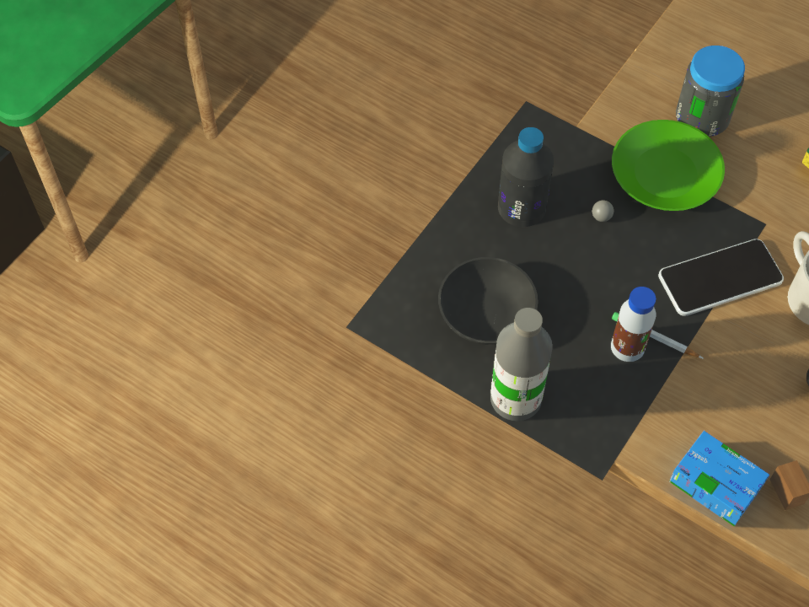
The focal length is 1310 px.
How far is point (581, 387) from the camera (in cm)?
159.0
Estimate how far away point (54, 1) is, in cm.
229.0
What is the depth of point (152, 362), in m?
2.450
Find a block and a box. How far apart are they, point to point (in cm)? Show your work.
Block: at (790, 485), depth ≈ 148.4 cm
Box: at (719, 478), depth ≈ 148.9 cm
Offset in the image plane ≈ 8.0 cm
Depth offset = 148.9 − 148.4 = 0.5 cm
Straight-line distance = √(offset in the image plane² + depth offset²) = √(8.0² + 0.5²) = 8.0 cm
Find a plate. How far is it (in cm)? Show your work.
Location: (668, 164)
Edge pixels: (612, 165), (724, 165)
Size in pixels = 724 − 612 = 112 px
True size ≈ 14.8 cm
Depth = focal length × true size ÷ size in pixels = 1310 × 14.8 ÷ 112 = 173.1 cm
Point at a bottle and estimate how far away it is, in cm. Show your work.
Location: (521, 367)
Edge pixels: (495, 360), (548, 367)
Size in pixels = √((548 − 495)² + (367 − 360)²) = 53 px
True size ≈ 5.9 cm
Depth = focal length × true size ÷ size in pixels = 1310 × 5.9 ÷ 53 = 145.8 cm
